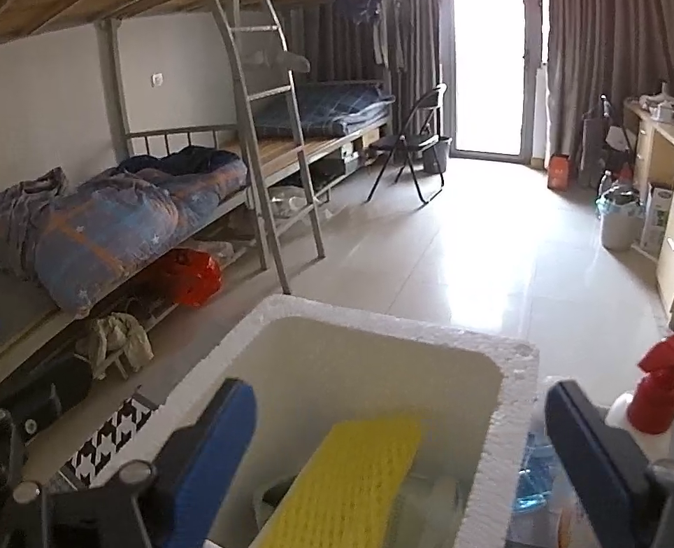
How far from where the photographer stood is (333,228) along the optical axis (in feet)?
8.35

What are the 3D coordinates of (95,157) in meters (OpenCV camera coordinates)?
(-1.403, -0.647, 2.106)

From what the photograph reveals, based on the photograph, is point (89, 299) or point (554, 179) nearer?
point (89, 299)

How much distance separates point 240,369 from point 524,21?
143.12 inches

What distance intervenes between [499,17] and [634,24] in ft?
3.68

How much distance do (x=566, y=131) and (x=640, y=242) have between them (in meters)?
1.32

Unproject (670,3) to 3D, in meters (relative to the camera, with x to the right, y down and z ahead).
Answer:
(2.409, -2.075, 1.988)

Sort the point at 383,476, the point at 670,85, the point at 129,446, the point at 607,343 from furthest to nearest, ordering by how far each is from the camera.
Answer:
the point at 670,85
the point at 607,343
the point at 383,476
the point at 129,446

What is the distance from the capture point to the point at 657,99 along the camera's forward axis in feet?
6.31

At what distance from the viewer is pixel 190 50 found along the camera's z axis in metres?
2.55

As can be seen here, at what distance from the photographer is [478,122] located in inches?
133.27

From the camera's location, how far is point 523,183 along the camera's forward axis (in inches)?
116.66

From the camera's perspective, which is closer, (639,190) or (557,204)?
(639,190)

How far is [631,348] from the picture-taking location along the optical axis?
4.517 ft

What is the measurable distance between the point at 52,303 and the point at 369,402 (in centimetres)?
131.3

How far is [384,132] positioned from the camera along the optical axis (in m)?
3.39

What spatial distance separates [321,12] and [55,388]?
4002mm

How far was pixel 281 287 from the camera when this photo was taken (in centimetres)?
200.0

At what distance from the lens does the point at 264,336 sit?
255 mm

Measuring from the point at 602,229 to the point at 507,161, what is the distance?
1.56 metres

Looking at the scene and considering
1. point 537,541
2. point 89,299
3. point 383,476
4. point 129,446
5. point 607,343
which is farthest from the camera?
point 607,343

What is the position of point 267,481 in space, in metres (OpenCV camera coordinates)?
(-0.048, 0.130, 0.247)
